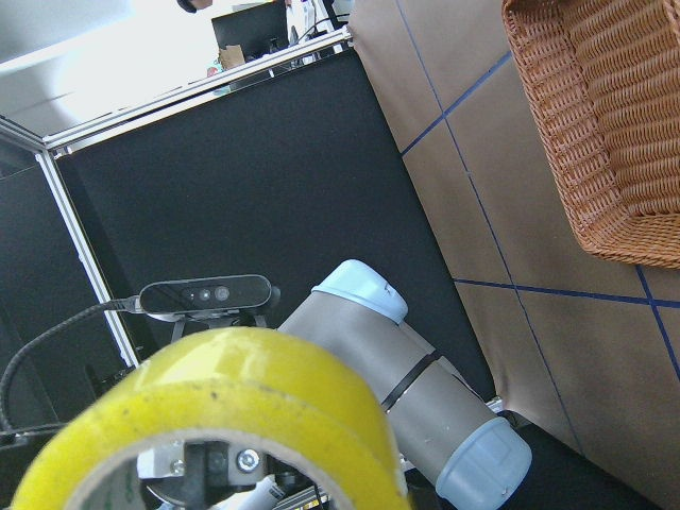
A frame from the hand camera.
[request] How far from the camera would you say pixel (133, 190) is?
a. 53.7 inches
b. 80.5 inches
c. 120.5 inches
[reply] a
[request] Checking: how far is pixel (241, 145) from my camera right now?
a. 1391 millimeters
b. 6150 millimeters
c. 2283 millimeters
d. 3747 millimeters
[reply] a
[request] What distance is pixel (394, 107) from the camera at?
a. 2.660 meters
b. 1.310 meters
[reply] b
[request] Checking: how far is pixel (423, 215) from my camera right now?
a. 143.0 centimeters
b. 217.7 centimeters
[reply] a
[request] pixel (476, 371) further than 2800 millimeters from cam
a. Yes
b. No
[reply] b
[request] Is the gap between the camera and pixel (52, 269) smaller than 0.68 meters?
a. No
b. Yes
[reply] a
